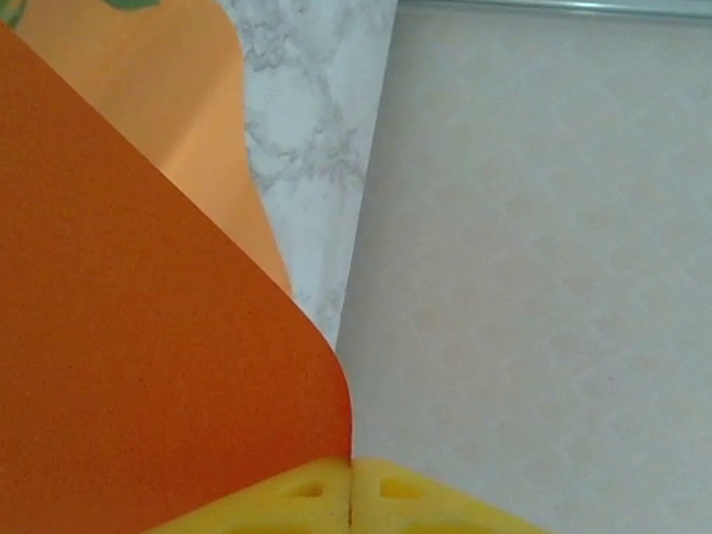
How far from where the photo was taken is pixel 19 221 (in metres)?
0.115

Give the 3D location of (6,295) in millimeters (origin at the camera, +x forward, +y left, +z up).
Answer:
(116, 68, -6)

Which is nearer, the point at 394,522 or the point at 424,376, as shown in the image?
the point at 394,522

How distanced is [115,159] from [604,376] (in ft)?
1.930

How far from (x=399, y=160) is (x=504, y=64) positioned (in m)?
0.144

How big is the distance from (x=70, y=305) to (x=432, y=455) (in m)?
0.589

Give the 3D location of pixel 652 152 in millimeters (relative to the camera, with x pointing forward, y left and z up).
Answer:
(598, -287, 110)

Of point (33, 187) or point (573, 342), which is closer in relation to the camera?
point (33, 187)

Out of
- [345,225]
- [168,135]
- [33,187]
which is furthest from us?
[345,225]

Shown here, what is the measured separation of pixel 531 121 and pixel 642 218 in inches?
5.75

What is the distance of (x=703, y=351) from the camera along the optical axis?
1.911 feet

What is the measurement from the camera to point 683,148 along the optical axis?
59.0 cm

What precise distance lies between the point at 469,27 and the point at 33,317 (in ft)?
2.029

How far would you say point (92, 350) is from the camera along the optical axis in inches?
4.62

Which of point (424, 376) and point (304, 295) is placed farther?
point (424, 376)

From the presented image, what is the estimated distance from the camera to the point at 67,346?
0.117 m

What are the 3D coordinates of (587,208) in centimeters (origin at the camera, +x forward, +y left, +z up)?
(61.4, -23.1, 5.8)

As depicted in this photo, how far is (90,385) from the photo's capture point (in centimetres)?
11.8

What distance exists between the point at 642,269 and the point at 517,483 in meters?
0.253

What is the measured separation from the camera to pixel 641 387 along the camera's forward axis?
59.7 centimetres

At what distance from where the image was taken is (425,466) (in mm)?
656

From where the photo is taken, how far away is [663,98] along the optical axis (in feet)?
1.953

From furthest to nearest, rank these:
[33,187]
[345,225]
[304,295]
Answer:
[345,225]
[304,295]
[33,187]
